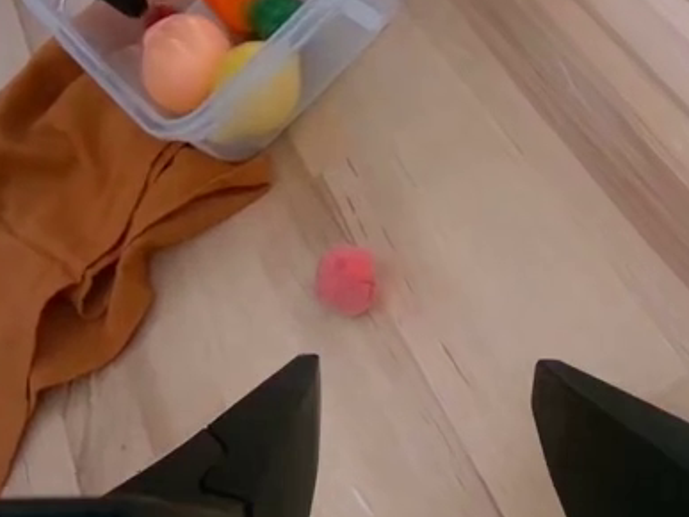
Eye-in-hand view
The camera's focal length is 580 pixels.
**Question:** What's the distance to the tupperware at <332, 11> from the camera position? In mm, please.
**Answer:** 274 mm

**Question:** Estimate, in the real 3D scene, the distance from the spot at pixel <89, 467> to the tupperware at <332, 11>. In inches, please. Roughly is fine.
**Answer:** 10 in

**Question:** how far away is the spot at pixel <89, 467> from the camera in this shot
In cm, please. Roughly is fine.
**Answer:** 30 cm

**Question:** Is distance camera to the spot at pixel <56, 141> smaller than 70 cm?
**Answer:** yep

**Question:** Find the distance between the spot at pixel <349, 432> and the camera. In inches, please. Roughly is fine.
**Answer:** 10 in

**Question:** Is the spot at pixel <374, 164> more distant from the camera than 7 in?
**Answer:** yep

